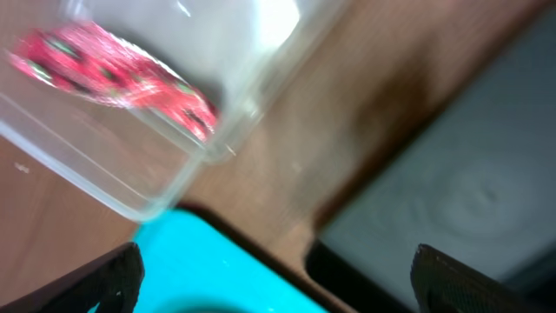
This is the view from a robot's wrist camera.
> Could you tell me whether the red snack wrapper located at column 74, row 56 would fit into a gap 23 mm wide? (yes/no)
No.
